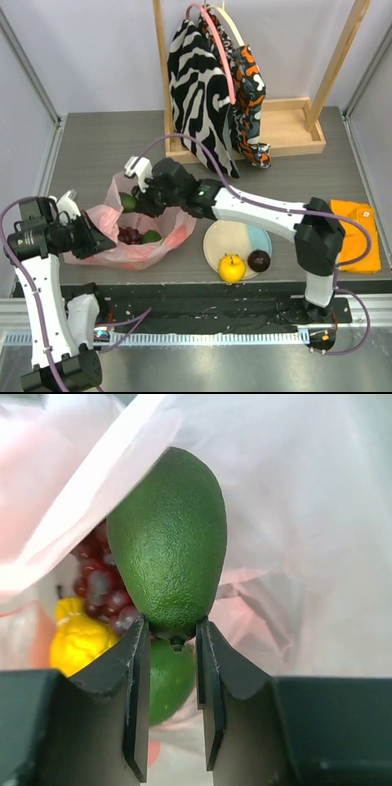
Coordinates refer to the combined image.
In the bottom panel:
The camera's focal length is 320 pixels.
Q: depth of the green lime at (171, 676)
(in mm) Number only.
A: 246
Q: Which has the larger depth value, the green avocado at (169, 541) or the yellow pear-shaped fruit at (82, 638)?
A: yellow pear-shaped fruit
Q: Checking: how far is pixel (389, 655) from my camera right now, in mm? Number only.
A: 298
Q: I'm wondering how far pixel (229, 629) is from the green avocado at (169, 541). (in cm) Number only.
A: 18.8
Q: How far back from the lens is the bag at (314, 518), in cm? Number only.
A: 32.1
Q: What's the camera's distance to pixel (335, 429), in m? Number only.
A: 0.333
